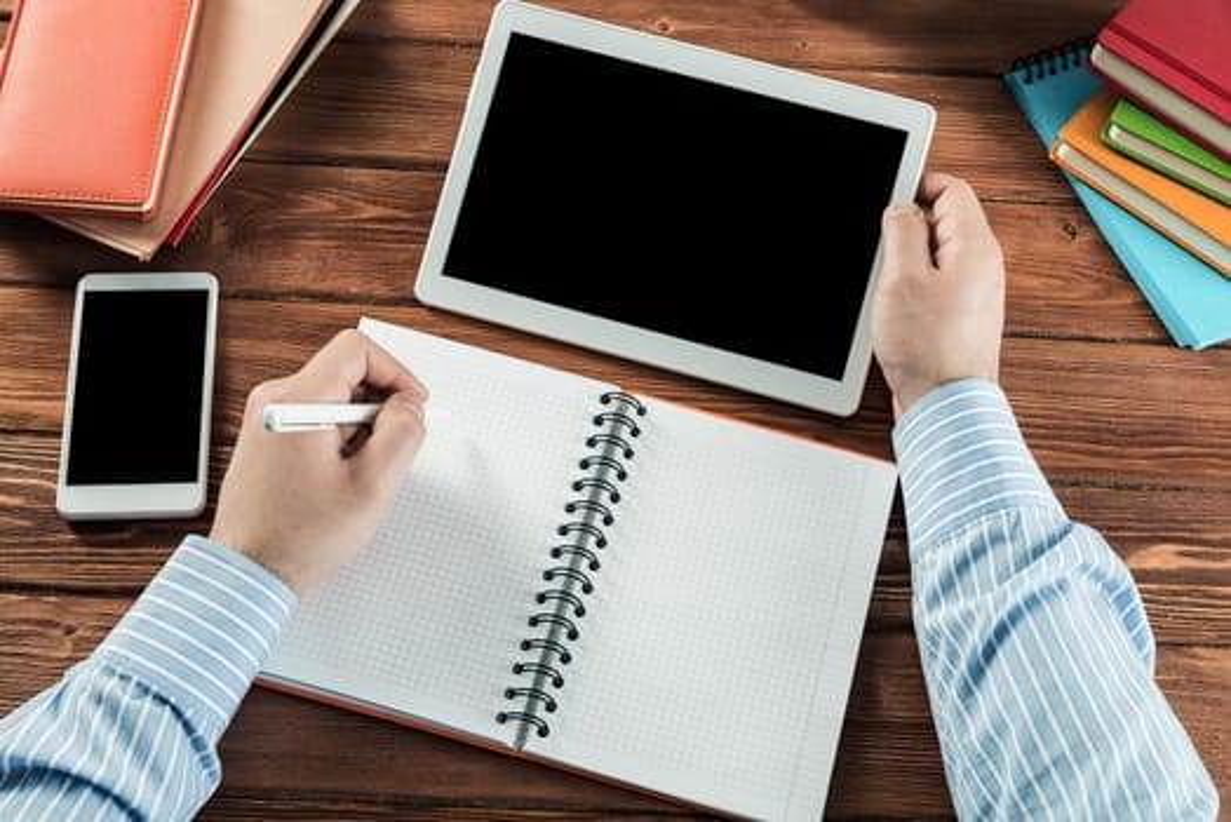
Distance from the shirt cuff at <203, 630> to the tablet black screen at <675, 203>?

About 14.1in.

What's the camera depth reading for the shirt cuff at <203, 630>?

About 37.9in from the camera.

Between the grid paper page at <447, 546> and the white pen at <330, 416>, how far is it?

My estimate is 4.4in.

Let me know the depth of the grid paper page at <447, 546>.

The camera is 41.2in from the grid paper page at <447, 546>.

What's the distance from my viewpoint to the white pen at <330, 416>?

Roughly 38.6in.

